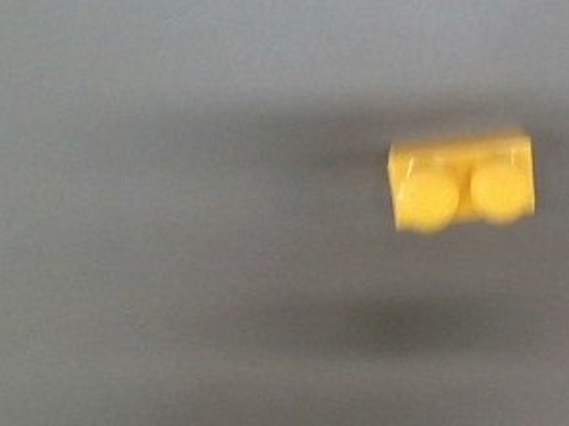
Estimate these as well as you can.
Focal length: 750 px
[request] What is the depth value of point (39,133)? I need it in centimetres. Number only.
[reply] 38.2
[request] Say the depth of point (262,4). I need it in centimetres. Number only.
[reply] 35.0
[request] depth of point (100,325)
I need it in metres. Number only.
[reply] 0.406
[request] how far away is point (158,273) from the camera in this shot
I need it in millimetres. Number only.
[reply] 393
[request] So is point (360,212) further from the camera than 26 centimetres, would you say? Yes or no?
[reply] yes
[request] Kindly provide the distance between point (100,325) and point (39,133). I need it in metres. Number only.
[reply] 0.102
